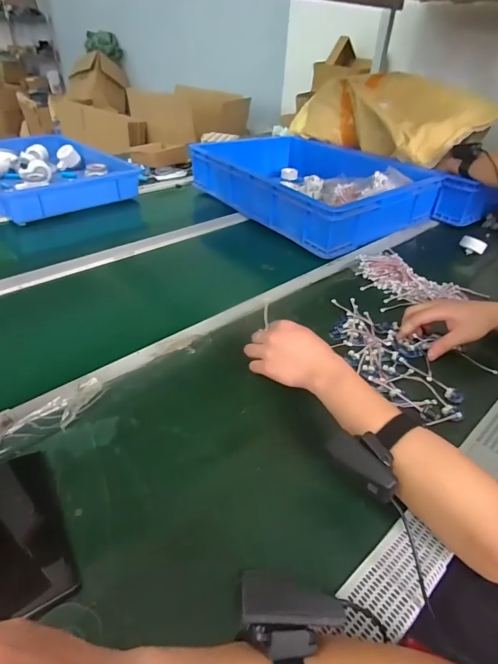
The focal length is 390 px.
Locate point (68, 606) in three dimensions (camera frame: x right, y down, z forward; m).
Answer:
(-0.149, 0.226, 0.318)

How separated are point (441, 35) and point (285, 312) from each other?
1.661 meters

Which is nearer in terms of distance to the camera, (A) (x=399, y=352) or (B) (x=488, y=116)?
(A) (x=399, y=352)

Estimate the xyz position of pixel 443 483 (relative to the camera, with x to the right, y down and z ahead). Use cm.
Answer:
(17.0, 13.3, 33.8)

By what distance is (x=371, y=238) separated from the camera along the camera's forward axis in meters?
0.915

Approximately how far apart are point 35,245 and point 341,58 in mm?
1720

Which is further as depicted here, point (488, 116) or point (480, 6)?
point (480, 6)

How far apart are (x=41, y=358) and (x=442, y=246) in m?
1.236

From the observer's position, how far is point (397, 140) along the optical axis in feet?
3.435

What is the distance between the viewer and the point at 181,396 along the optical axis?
0.505 meters

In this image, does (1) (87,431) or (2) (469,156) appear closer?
(1) (87,431)

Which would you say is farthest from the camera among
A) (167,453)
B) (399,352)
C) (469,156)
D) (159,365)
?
(469,156)

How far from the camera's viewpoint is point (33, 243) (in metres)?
1.006

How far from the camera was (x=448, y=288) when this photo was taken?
768 mm

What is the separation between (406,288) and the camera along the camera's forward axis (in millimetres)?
748

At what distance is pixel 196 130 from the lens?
2.204 m

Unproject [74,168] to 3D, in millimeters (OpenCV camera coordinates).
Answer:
(-562, -527, 1240)

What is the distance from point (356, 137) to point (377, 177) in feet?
1.347

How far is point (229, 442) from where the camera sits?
0.467 meters

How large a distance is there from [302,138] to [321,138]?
64 mm

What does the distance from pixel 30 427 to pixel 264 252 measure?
74.2 cm

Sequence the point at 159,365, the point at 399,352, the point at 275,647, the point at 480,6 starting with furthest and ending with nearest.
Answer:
the point at 480,6 > the point at 399,352 > the point at 159,365 > the point at 275,647

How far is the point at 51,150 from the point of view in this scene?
126.9 centimetres
